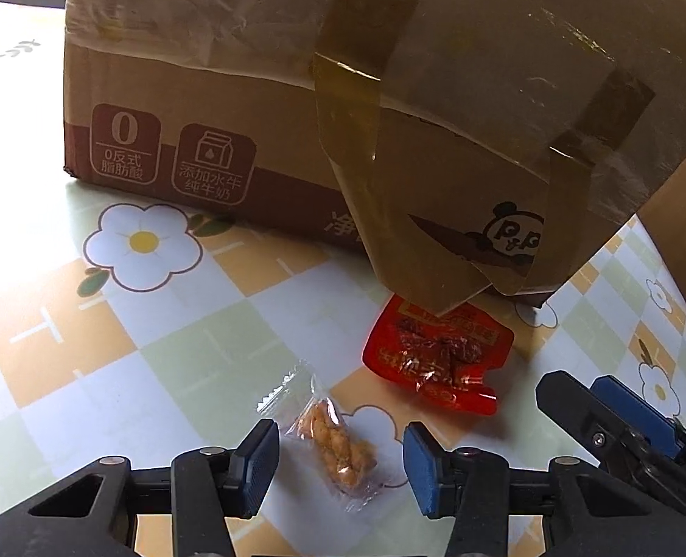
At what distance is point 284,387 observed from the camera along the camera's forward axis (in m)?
0.206

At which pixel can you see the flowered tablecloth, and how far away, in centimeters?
[45,308], 18.9 centimeters

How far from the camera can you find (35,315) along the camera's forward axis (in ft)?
0.607

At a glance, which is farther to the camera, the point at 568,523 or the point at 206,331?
the point at 206,331

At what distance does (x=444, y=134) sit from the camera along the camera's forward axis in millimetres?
176

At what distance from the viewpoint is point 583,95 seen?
149 millimetres

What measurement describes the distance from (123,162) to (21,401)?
125 millimetres

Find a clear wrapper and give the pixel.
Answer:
(331,442)

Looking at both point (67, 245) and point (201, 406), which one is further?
point (67, 245)

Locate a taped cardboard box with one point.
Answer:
[288,65]

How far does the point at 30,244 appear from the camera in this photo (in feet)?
0.679

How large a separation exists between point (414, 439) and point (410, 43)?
127 mm

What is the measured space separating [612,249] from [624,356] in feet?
0.563

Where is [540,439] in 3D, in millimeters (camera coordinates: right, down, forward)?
(115, 92, 242)

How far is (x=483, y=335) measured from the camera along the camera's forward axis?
217 millimetres

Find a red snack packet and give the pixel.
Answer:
(437,360)

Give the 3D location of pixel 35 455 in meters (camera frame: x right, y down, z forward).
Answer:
(-0.125, 0.067, 0.146)

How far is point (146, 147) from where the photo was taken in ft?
0.674

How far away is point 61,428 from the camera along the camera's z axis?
0.158 metres

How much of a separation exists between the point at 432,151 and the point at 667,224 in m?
0.538

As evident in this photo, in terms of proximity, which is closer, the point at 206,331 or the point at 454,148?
the point at 454,148
